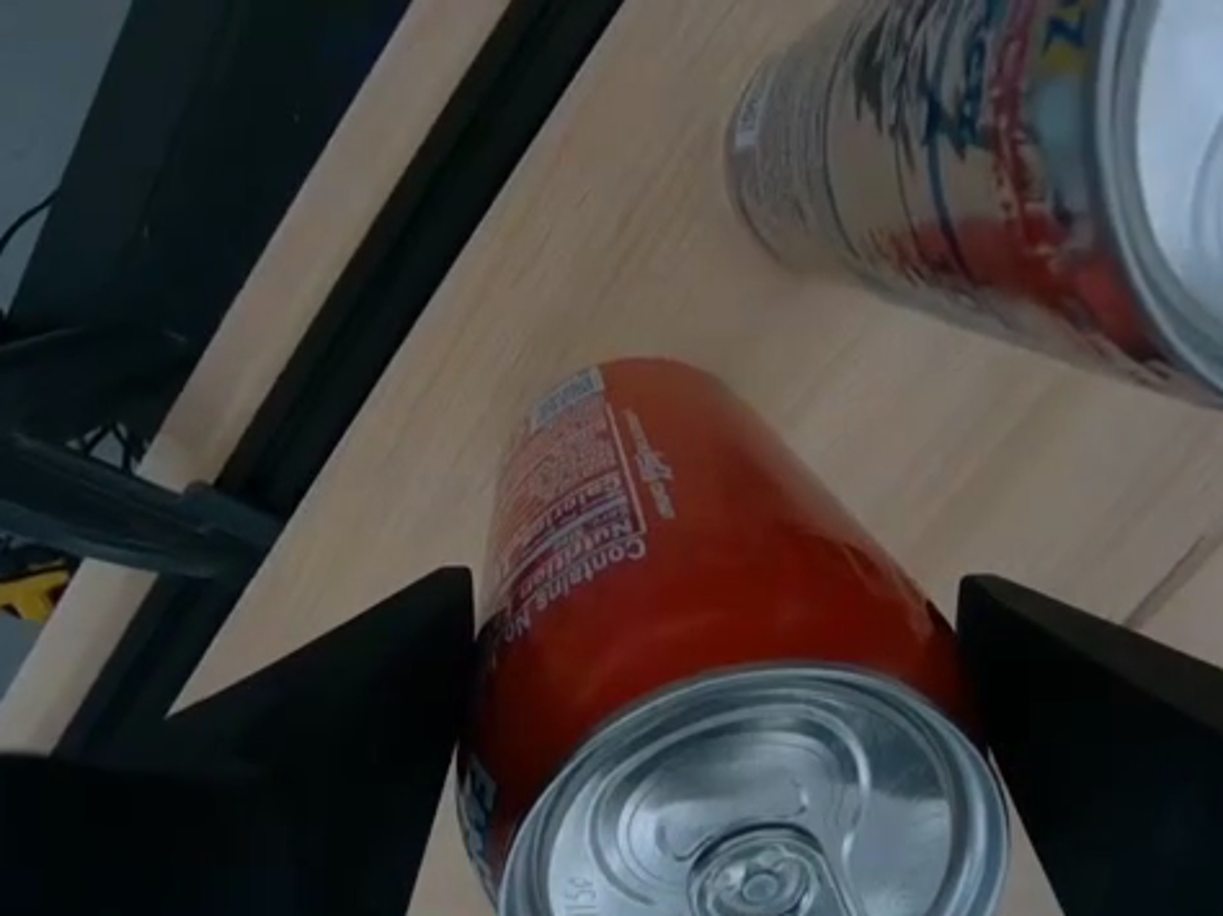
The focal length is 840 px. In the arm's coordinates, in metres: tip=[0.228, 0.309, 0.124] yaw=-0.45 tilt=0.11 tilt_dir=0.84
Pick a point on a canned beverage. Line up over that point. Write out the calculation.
Canned beverage: pixel (723, 775)
Where the gripper would land: (740, 617)
Error right in the image ≈ -0.006 m
Error up in the image ≈ -0.001 m
Image right, in the arm's axes = (cos(yaw), sin(yaw)) = (cos(-0.45), sin(-0.45)) = (0.900, -0.435)
Image up, in the arm's axes = (-sin(yaw), cos(yaw)) = (0.435, 0.900)
Move = error right · image right + error up · image up = -0.006 · (0.900, -0.435) + (-0.001) · (0.435, 0.900) = (-0.006, 0.002) m
Target = tip + move = (0.228, 0.309) + (-0.006, 0.002) = (0.222, 0.311) m
Distance to move = √((-0.006)² + 0.002²) = 0.006 m
Lined up before the move (within 0.02 m)? 0.006 < 0.02, so yes
